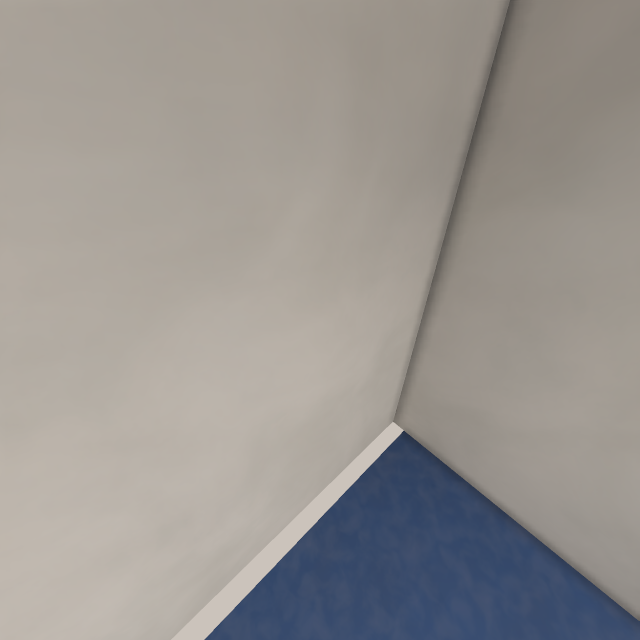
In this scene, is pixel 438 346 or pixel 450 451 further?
pixel 450 451

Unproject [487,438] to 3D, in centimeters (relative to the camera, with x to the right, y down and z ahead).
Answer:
(46.6, 33.0, 76.3)

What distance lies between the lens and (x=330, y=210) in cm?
36.3

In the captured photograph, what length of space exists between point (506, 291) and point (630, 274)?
0.574ft

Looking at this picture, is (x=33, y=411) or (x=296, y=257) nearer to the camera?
(x=33, y=411)

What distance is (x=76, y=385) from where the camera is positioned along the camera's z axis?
0.826ft

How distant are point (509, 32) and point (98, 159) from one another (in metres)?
0.609

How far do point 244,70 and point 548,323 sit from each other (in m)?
0.642

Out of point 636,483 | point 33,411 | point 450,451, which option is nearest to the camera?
point 33,411

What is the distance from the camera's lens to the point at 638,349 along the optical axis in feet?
1.512

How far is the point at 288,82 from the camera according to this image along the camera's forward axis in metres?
0.257

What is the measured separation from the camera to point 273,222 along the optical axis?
31.3cm

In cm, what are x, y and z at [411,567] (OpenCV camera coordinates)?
(24.1, 65.1, 72.1)

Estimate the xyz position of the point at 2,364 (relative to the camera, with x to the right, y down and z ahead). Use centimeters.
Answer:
(-24.3, 3.4, 21.0)

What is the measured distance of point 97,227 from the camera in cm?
21.1

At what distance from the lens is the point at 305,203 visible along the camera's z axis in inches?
13.03

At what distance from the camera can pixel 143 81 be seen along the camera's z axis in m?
0.193

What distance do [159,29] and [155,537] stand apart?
60.1 centimetres

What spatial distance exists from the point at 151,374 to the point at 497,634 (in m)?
0.946

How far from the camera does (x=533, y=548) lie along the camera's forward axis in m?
0.754

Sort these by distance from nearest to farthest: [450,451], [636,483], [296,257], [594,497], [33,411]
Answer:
[33,411]
[296,257]
[636,483]
[594,497]
[450,451]

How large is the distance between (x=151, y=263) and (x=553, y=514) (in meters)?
1.036
